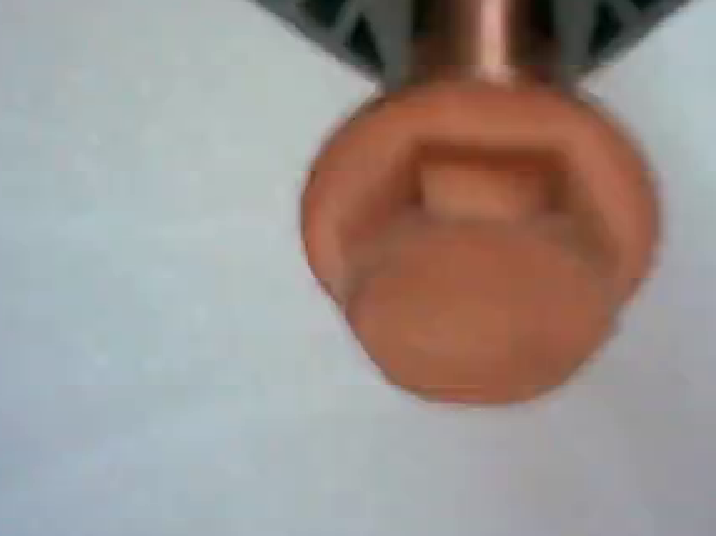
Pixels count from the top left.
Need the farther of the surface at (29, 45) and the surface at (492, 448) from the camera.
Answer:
The surface at (492, 448)
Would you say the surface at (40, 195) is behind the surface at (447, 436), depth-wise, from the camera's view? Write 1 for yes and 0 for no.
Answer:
0
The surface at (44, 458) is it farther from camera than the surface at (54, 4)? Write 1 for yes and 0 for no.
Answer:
1
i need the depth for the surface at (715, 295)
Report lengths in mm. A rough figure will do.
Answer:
168 mm
